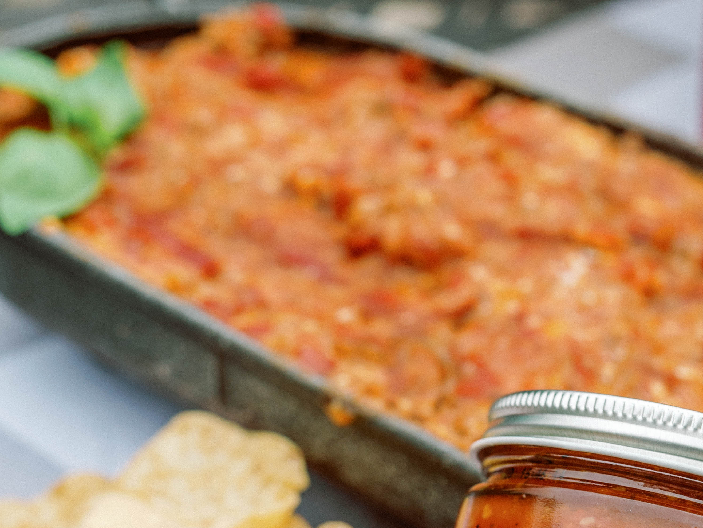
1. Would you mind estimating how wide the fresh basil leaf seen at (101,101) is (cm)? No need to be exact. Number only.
3
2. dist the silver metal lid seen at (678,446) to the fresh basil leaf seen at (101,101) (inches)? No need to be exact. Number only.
10
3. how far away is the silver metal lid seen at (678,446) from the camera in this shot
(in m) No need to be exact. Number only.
0.36
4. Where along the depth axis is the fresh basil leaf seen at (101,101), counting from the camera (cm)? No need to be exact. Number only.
56
